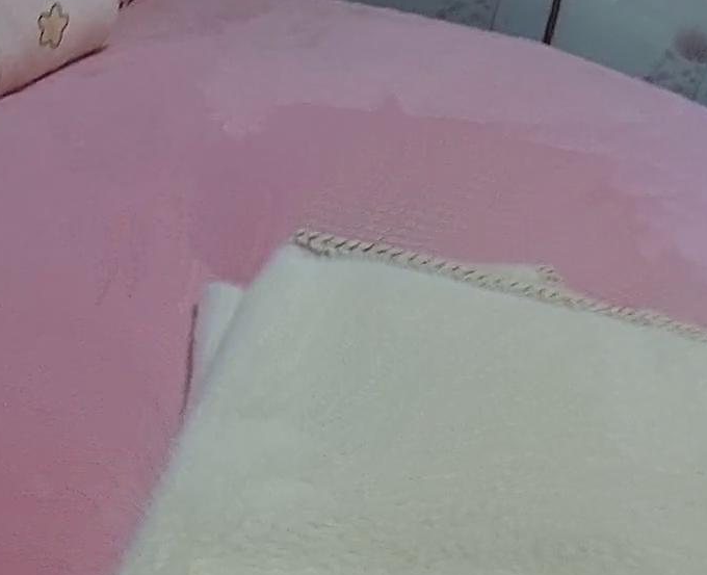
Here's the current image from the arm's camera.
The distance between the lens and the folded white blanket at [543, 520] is 26.7 centimeters.
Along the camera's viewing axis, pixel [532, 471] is 29.1 centimeters out.
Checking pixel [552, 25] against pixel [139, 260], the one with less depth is pixel [139, 260].
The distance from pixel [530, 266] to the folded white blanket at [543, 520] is 23.5 centimeters.
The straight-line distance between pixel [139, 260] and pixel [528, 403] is 26.6 centimeters.
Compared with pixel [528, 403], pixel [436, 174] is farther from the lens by 27.1 centimeters.
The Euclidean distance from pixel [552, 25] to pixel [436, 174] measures 162.6 centimeters.
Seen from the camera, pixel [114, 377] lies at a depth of 32.5 centimeters.
